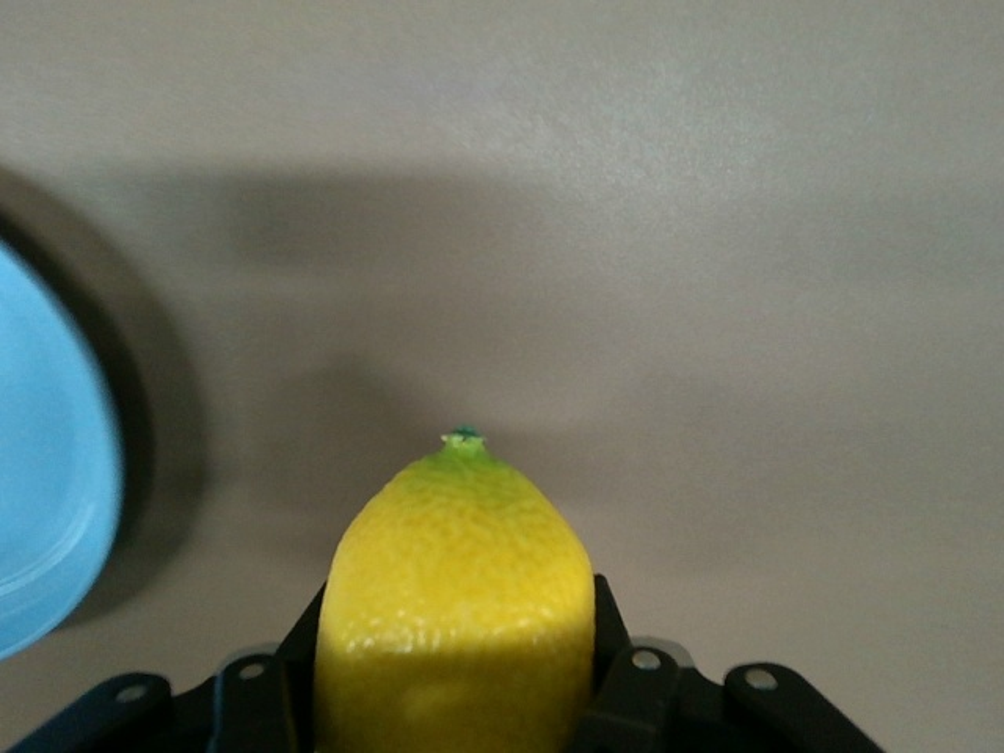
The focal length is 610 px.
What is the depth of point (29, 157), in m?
0.198
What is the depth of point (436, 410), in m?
0.228
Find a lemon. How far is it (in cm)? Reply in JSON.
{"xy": [455, 631], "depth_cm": 10.3}
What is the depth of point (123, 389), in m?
0.222
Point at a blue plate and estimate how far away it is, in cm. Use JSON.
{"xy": [60, 438], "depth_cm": 21.7}
